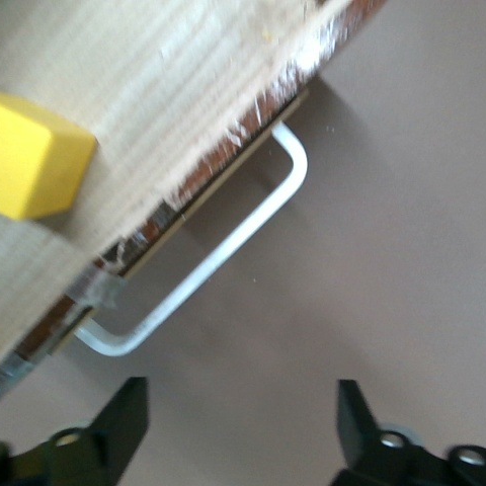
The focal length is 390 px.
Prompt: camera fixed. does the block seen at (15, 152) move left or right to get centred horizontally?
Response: right

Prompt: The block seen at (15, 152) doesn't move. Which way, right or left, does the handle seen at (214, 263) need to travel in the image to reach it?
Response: left

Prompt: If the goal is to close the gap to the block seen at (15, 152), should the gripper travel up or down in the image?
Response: up

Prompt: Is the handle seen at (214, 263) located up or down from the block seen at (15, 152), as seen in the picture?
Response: down

